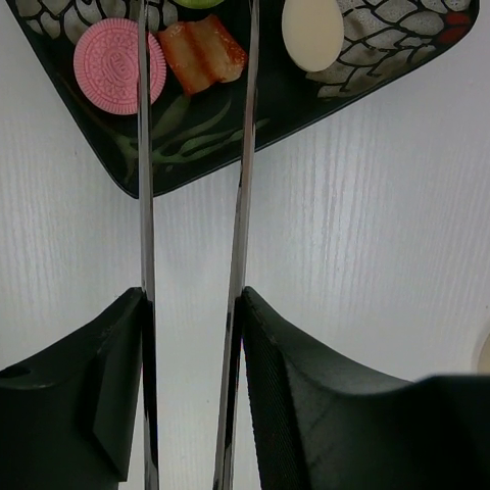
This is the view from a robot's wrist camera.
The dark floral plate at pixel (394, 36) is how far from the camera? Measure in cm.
19.0
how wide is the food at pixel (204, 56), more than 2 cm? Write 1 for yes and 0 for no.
1
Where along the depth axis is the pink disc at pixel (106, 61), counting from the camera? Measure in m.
0.187
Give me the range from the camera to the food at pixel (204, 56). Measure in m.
0.191
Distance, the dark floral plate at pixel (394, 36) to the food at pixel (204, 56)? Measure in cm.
9.2
